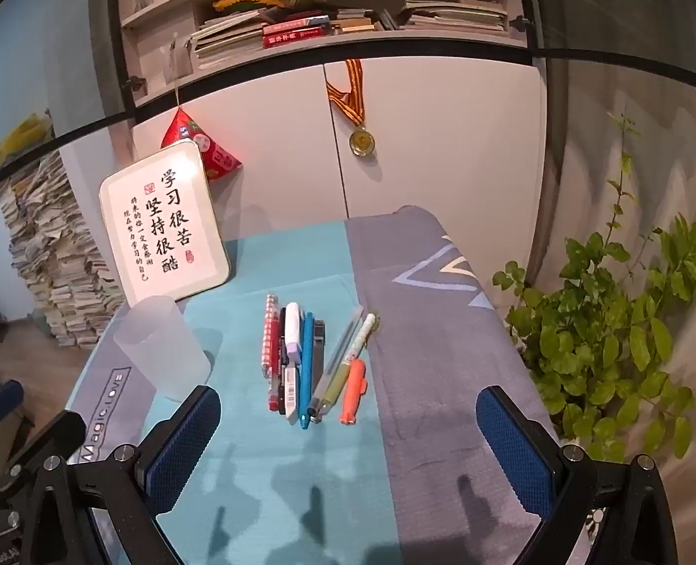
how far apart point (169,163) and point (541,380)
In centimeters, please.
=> 74.1 cm.
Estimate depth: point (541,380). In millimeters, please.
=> 462 mm.
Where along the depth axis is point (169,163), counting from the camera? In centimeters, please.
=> 39.8 cm.
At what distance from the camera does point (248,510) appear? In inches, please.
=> 7.2 in.
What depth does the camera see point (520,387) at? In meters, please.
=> 0.242 m.
